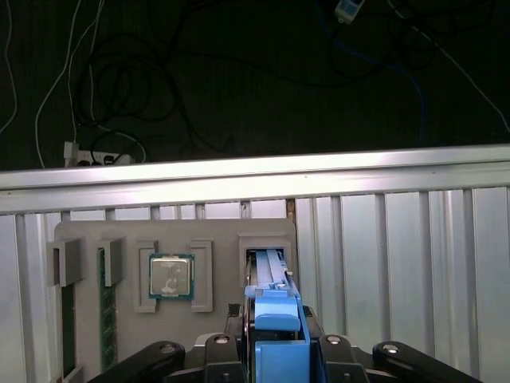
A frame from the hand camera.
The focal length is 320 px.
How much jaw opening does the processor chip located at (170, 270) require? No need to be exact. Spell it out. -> thirty-five millimetres
